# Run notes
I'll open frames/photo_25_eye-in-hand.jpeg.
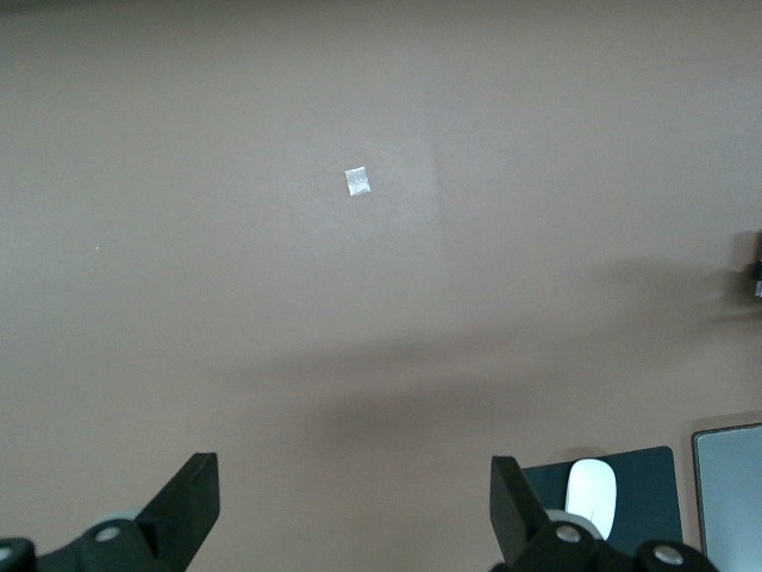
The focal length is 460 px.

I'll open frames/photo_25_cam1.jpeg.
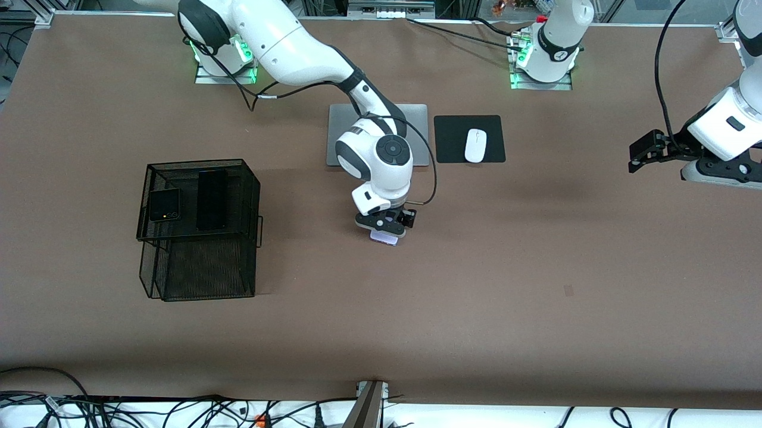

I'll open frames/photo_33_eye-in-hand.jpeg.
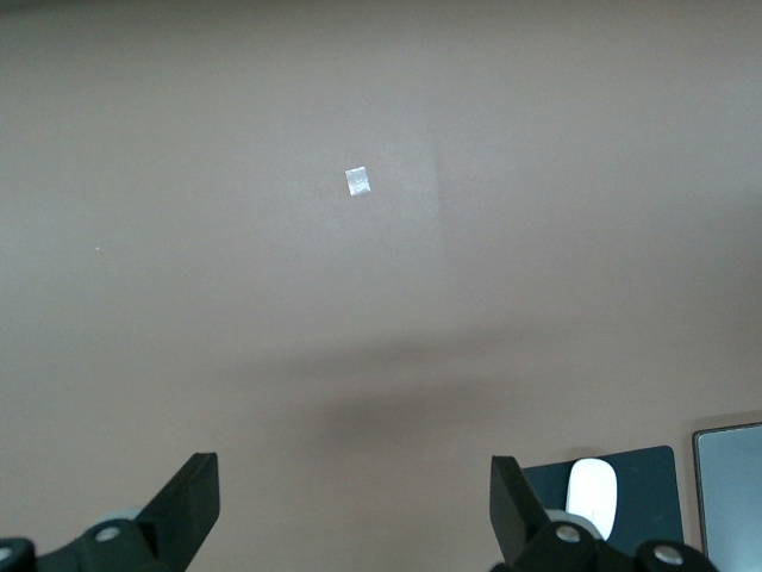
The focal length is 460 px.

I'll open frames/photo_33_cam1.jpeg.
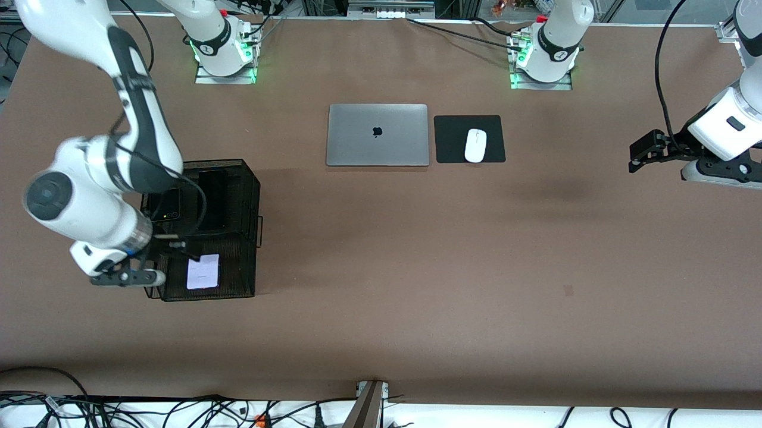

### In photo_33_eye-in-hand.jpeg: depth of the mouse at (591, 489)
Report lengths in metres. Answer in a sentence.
It's 0.563 m away.

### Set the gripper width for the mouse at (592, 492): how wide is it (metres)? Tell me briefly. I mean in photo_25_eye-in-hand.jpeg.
About 0.059 m, judging by the image.

